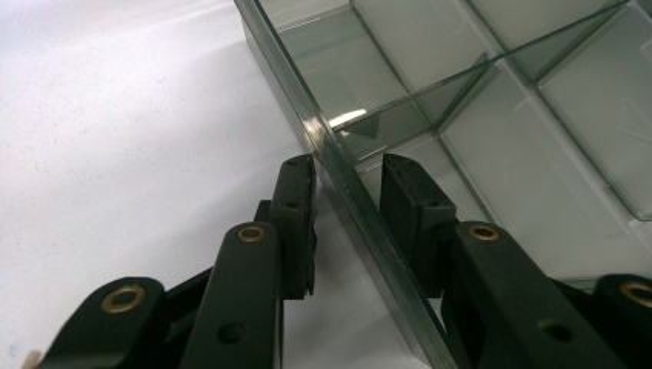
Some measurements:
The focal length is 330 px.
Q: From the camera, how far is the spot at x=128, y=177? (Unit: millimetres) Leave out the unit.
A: 108
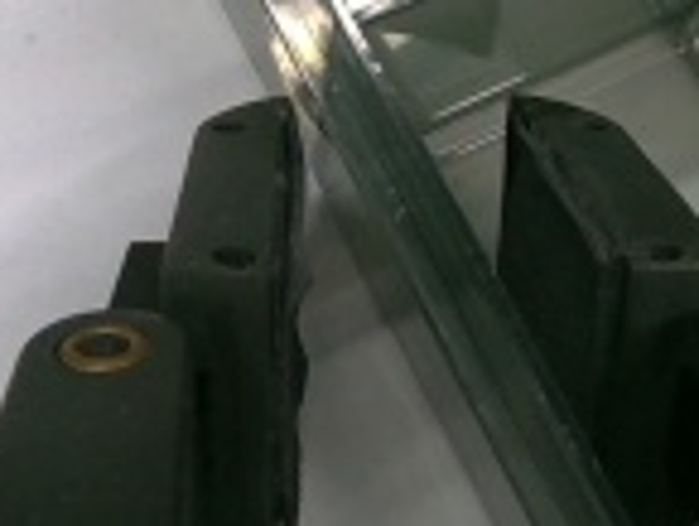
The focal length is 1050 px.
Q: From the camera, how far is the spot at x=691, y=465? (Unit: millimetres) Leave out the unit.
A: 72
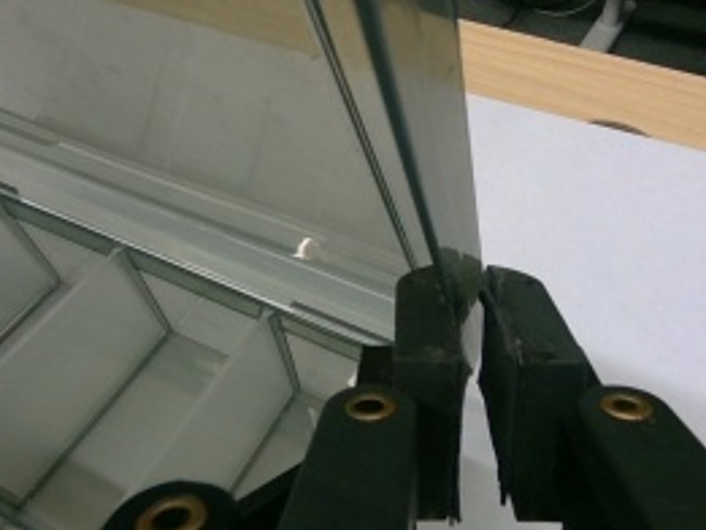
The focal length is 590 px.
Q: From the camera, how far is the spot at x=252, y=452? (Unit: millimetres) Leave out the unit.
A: 160
